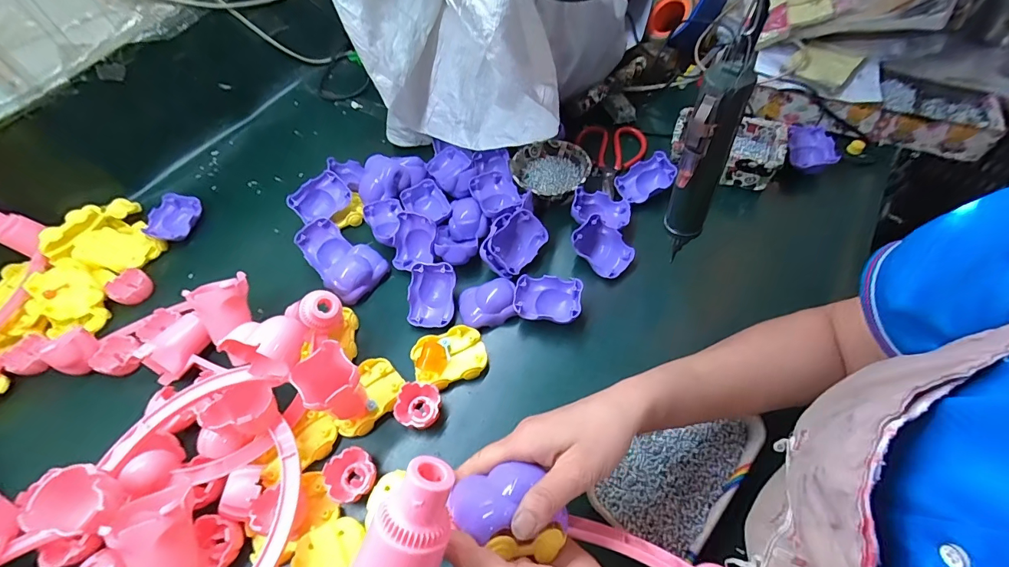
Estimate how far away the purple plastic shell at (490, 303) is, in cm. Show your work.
Edge pixels: (458, 302), (514, 302)
Real size: about 7.0 cm
Size in the image = 514 - 458 = 56 px
Focal length: about 430 px
Depth = focal length * real size / size in the image = 430 * 7.0 / 56 = 53.8 cm
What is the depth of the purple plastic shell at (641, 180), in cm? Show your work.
Edge pixels: (620, 196), (673, 164)
Real size: about 9.1 cm
Size in the image = sqrt((673 - 620)^2 + (196 - 164)^2) = 62 px
Depth = focal length * real size / size in the image = 430 * 9.1 / 62 = 63.1 cm
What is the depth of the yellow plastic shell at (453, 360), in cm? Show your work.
Edge pixels: (414, 368), (484, 345)
Real size: about 8.7 cm
Size in the image = sqrt((484 - 414)^2 + (368 - 345)^2) = 74 px
Depth = focal length * real size / size in the image = 430 * 8.7 / 74 = 50.6 cm
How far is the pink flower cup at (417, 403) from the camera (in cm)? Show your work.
Edge pixels: (415, 381), (416, 429)
Real size: about 5.3 cm
Size in the image = sqrt((416 - 415)^2 + (429 - 381)^2) = 48 px
Depth = focal length * real size / size in the image = 430 * 5.3 / 48 = 47.5 cm
